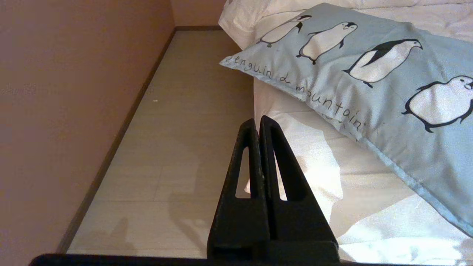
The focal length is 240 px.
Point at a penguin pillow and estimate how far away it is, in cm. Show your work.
Position in the image: (380, 74)
Opposite edges: (353, 139), (427, 31)
Apparent size = √((427 - 353)² + (139 - 31)²) = 131 px
Physical size ≈ 21.5 cm
Distance from the camera = focal length · physical size / apparent size = 240 · 21.5 / 131 = 39.4 cm
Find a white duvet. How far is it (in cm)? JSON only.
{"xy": [391, 230], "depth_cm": 42.4}
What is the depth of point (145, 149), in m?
1.239
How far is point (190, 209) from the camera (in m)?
1.010
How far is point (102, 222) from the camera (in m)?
0.978
